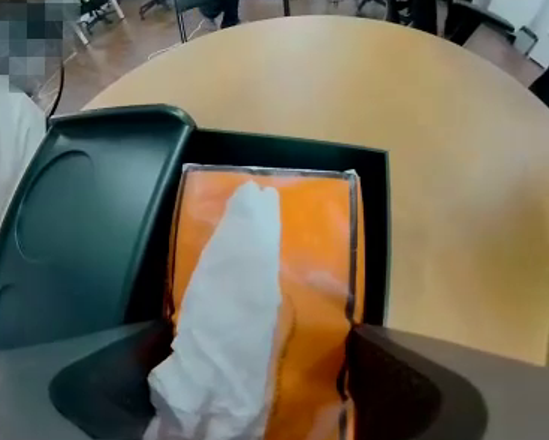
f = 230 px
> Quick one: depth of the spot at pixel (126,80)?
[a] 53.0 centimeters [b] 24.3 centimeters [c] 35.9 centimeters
b
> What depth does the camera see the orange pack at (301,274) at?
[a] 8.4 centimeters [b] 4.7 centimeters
a
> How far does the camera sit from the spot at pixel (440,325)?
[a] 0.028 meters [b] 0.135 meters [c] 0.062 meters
b
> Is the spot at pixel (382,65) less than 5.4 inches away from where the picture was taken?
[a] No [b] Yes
a
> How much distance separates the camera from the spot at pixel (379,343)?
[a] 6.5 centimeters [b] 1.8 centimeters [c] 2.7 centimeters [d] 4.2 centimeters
a
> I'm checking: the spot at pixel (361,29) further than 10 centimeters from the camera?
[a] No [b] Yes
b
